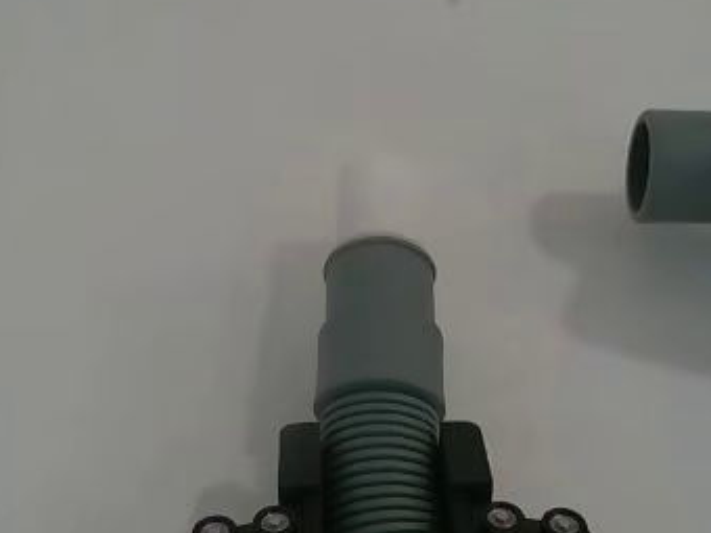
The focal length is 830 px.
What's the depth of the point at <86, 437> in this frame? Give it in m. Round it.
0.14 metres, roughly.

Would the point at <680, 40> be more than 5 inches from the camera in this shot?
yes

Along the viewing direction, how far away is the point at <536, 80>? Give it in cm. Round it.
22 centimetres from the camera.

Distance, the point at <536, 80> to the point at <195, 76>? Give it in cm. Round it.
Estimated: 9 centimetres.

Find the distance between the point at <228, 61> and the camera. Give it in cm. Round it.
The point at <228, 61> sits about 21 centimetres away.

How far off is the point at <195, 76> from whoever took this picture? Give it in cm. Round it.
Around 20 centimetres.

